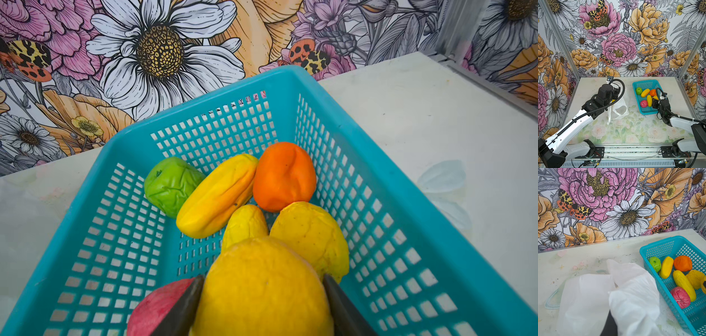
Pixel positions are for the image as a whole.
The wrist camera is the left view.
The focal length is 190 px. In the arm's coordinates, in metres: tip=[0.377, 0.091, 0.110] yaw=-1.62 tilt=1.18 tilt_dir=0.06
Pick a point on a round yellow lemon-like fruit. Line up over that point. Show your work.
Round yellow lemon-like fruit: at (262, 291)
Going straight down, the gripper lands at: (261, 285)
Error right in the image: about 0.007 m
Error up in the image: about -0.007 m
Image right, in the arm's axes = (cos(yaw), sin(yaw)) = (cos(-1.62), sin(-1.62)) = (-0.049, -0.999)
Image up, in the arm's axes = (-sin(yaw), cos(yaw)) = (0.999, -0.049)
Move = error right * image right + error up * image up = 0.007 * (-0.049, -0.999) + (-0.007) * (0.999, -0.049) = (-0.007, -0.007) m
New position = tip + move = (0.377, 0.091) + (-0.007, -0.007) = (0.370, 0.084) m
Distance to move = sqrt((-0.007)^2 + (-0.007)^2) = 0.010 m
Lined up already (within 0.02 m)? 0.010 < 0.02, so yes
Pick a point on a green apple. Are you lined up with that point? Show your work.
Green apple: at (170, 184)
Going straight down, the gripper lands at: (261, 285)
Error right in the image: about -0.123 m
Error up in the image: about 0.117 m
Image right, in the arm's axes = (cos(yaw), sin(yaw)) = (cos(-1.62), sin(-1.62)) = (-0.049, -0.999)
Image up, in the arm's axes = (-sin(yaw), cos(yaw)) = (0.999, -0.049)
Move = error right * image right + error up * image up = -0.123 * (-0.049, -0.999) + 0.117 * (0.999, -0.049) = (0.123, 0.117) m
New position = tip + move = (0.377, 0.091) + (0.123, 0.117) = (0.500, 0.208) m
Distance to move = sqrt(0.123^2 + 0.117^2) = 0.170 m
Lined up (within 0.02 m)? 0.170 >= 0.02, so no
